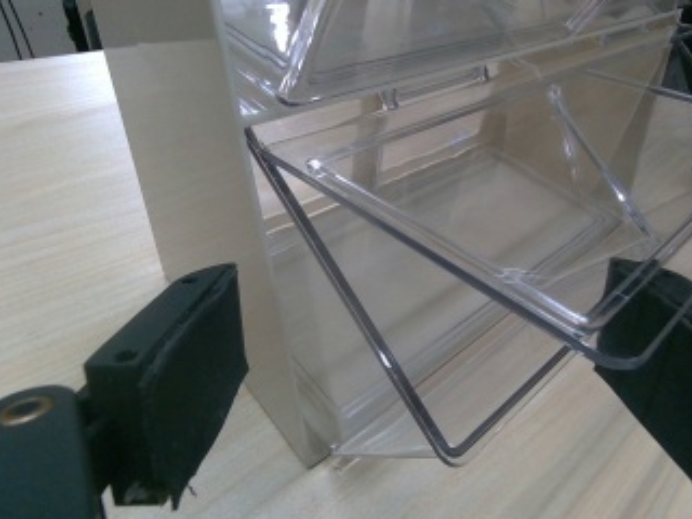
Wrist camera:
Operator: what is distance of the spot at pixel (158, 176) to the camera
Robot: 7 inches
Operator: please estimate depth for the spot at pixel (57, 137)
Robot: 13 inches
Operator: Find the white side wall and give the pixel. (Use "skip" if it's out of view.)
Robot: (189, 163)
